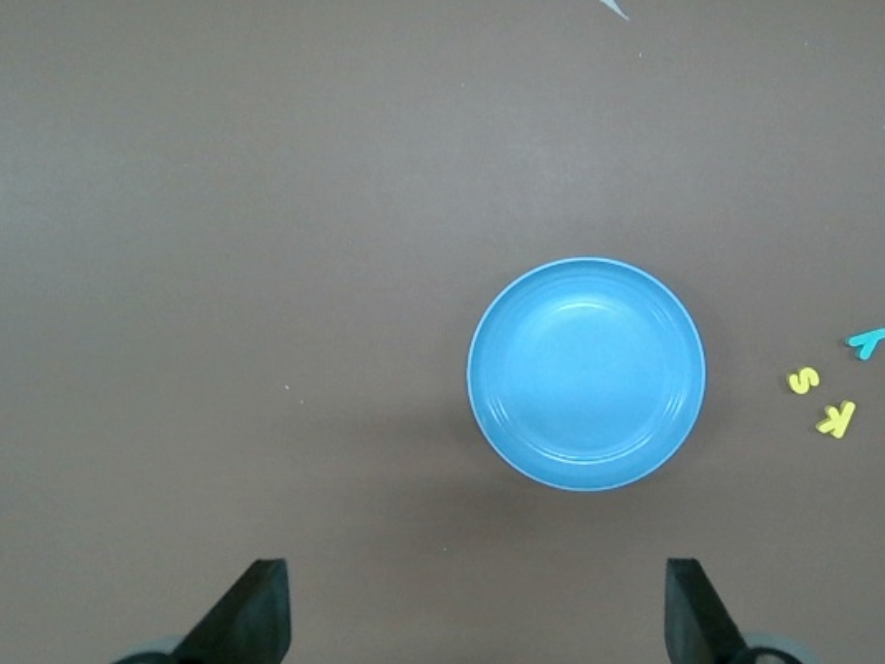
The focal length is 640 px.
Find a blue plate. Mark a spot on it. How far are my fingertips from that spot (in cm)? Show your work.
Where the fingertips would meet: at (479, 573), depth ~ 16.4 cm
Blue plate: at (585, 364), depth ~ 54.9 cm
Ahead = object depth - fingertip depth = 54.9 - 16.4 = 38.5 cm
Right of the fingertips ~ 6.7 cm
Down from the fingertips ~ -3.4 cm
Straight-line distance = sqrt(ahead**2 + right**2 + down**2) = sqrt(38.5**2 + 6.7**2 + (-3.4)**2) = 39.2 cm
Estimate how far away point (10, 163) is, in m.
0.551
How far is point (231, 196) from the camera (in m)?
0.549
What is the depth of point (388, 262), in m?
0.551
